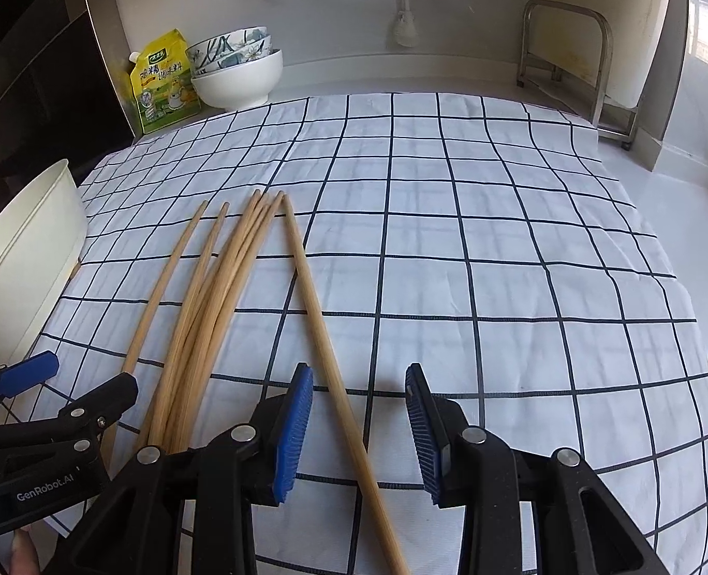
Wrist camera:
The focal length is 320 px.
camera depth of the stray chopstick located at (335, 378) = 13.2 cm
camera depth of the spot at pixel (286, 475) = 7.0 cm
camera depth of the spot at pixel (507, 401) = 11.6 cm
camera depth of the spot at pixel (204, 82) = 32.0 cm
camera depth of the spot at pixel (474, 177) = 21.8 cm
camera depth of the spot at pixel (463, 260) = 16.7 cm
